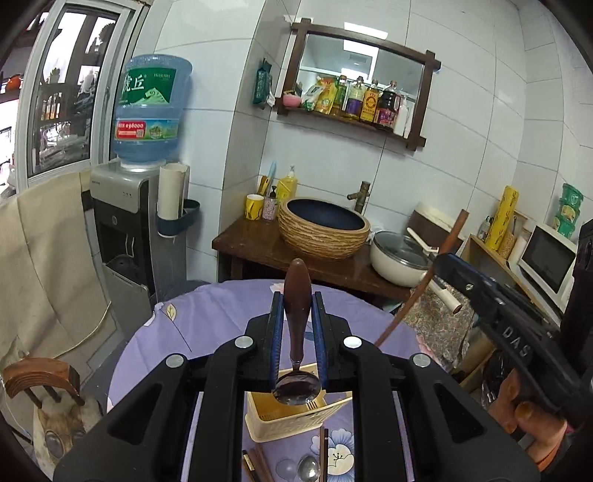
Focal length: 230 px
How far is the spot at (x=252, y=190) from where the picture was taken?
(a) 45.1 in
(b) 21.6 in
Answer: (a)
Tell me how far it is between the spot at (x=322, y=161) and the spot at (x=276, y=102).
(a) 25.0 in
(b) 41.5 in
(c) 69.0 in
(d) 15.0 in
Answer: (d)
Range to the spot at (x=357, y=128)?
(a) 104.9 in
(b) 64.3 in
(c) 39.4 in
Answer: (c)
How far from the camera would you say the spot at (x=322, y=161) is?
(a) 43.2 in
(b) 62.3 in
Answer: (a)
What's the as-the-crow-flies distance from the spot at (x=304, y=51) to the spot at (x=357, y=128)?
(a) 8.4 in
(b) 12.9 in
(c) 19.9 in
Answer: (c)
In three-dimensional space, how far apart are the spot at (x=319, y=162) and the spot at (x=476, y=189)?
(a) 232.3 in
(b) 67.5 in
(c) 125.2 in
(d) 36.4 in
Answer: (d)
Quick one: depth of the spot at (x=319, y=162)?
(a) 43.5 in
(b) 70.8 in
(c) 26.7 in
(d) 115.4 in
Answer: (a)
Let me know the depth of the spot at (x=476, y=189).
(a) 38.6 in
(b) 60.4 in
Answer: (a)
